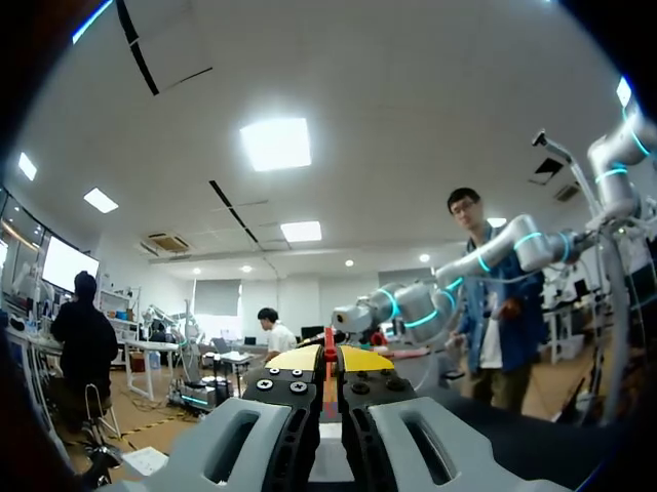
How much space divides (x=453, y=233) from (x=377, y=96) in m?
3.424

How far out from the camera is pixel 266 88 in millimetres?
1221

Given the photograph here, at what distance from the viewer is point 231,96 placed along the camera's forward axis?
1.215 m

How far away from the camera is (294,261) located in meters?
4.472

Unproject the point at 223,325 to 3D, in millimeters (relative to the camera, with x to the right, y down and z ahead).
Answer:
(-2890, 1905, 4966)

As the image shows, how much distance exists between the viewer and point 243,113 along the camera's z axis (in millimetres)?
1397

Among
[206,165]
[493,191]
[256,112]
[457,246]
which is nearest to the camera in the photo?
[256,112]

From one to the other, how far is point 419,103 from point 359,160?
0.881 metres

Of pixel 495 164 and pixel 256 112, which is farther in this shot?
pixel 495 164

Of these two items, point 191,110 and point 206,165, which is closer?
point 191,110

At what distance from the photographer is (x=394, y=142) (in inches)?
73.25

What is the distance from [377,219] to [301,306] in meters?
2.877

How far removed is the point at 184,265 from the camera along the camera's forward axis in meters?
4.340

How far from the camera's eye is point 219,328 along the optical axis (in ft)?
16.234

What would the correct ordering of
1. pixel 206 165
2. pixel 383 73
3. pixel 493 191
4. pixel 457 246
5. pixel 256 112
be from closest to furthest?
pixel 383 73
pixel 256 112
pixel 206 165
pixel 493 191
pixel 457 246

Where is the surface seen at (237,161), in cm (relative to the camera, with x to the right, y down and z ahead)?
(-96.6, -92.6, 190.5)

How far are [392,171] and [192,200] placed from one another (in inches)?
98.85

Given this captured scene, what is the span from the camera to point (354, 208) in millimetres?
2976

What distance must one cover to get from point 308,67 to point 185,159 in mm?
1506

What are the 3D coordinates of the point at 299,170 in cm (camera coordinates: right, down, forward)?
(-36.3, -87.6, 217.5)

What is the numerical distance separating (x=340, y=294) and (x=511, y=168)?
14.315 feet

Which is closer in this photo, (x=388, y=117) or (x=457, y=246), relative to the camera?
(x=388, y=117)

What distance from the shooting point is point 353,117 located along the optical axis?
5.170 feet
